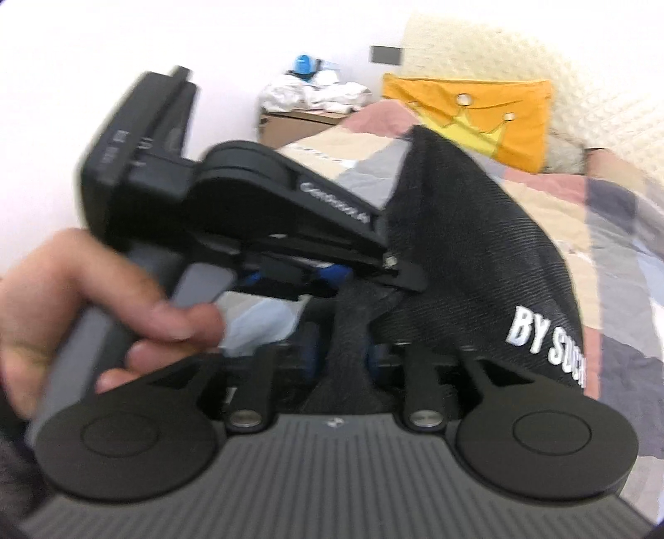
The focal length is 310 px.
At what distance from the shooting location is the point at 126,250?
0.126 m

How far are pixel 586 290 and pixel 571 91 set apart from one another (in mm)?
847

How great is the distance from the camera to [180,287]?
0.443ft

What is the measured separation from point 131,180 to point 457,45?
1.284 m

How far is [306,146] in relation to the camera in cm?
79.9

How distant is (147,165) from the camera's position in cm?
11.3

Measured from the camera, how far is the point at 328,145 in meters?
0.814

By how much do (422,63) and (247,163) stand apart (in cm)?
127.9

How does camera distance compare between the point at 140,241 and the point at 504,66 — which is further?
the point at 504,66

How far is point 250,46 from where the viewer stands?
1.068 meters

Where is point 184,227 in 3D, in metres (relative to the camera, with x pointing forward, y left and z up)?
(0.128, 0.069, 0.015)

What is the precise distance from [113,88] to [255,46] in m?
0.640

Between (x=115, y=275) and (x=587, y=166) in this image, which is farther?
(x=587, y=166)

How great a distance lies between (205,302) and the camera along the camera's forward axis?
0.450 ft

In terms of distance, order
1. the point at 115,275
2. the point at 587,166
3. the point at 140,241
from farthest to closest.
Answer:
the point at 587,166 → the point at 140,241 → the point at 115,275

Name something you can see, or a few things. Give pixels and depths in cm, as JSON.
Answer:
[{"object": "orange crown-print pillow", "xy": [518, 120], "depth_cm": 80.6}]

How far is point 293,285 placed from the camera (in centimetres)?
19.5

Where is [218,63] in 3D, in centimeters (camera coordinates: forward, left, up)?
(101.2, 49.0, 81.1)
